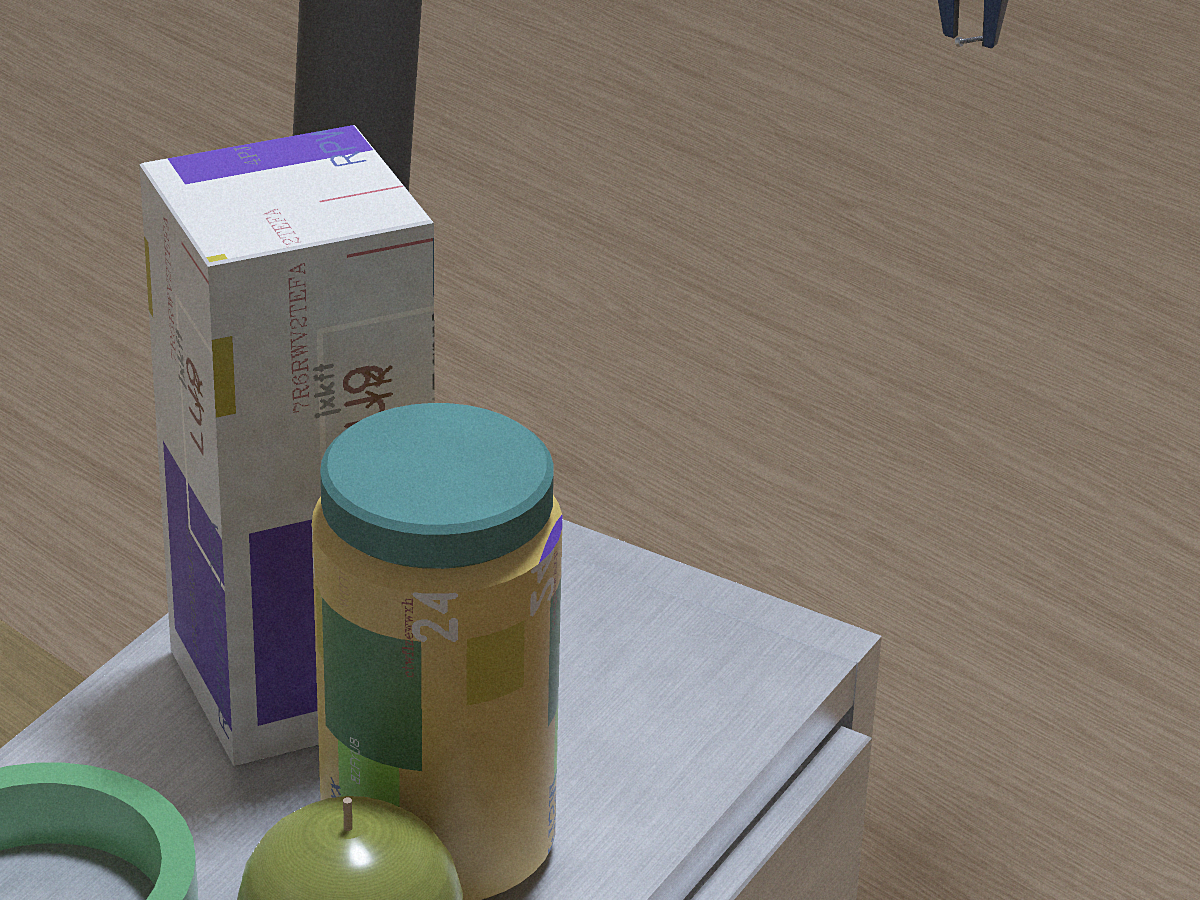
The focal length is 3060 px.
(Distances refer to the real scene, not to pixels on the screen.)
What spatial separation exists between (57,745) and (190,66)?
3739 millimetres

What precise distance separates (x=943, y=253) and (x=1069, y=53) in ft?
2.247

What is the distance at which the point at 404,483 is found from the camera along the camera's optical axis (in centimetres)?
86.1

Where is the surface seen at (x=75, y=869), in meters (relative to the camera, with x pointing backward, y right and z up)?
(-0.933, -0.160, -0.128)

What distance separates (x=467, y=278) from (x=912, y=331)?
602mm

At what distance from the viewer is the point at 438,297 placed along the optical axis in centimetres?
408.0

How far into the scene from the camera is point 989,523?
367.0cm

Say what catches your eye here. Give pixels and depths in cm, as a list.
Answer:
- jar [442,631]: 85.9 cm

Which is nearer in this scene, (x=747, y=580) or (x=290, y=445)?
(x=290, y=445)

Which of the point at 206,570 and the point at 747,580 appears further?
the point at 747,580

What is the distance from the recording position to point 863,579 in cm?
356.8

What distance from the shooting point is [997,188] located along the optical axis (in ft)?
14.354

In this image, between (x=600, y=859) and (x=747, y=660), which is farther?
(x=747, y=660)

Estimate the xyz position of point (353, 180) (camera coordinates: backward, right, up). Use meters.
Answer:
(-0.917, -0.074, 0.081)

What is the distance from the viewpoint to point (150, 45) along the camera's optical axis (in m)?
4.689

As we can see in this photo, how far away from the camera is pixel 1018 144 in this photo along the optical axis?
14.730ft

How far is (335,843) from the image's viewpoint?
85.7 cm

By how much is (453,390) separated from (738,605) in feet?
9.337
